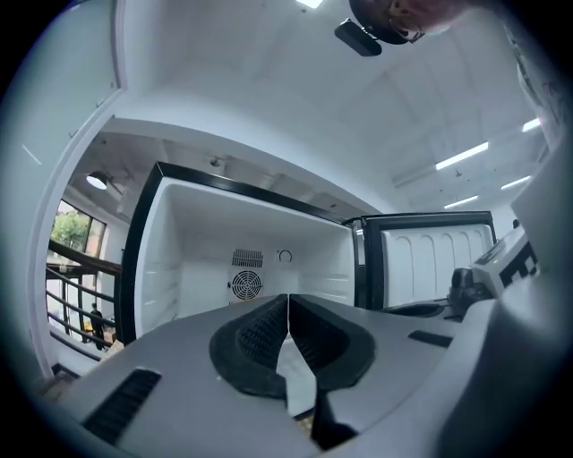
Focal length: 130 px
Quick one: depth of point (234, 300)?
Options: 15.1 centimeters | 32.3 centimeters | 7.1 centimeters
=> 32.3 centimeters
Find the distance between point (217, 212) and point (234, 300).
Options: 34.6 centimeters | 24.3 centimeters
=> 24.3 centimeters
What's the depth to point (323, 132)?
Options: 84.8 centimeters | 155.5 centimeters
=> 155.5 centimeters
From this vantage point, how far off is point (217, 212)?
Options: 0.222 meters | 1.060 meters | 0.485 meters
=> 0.222 meters
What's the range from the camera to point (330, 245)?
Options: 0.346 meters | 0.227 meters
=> 0.346 meters
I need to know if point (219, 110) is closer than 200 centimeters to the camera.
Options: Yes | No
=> Yes
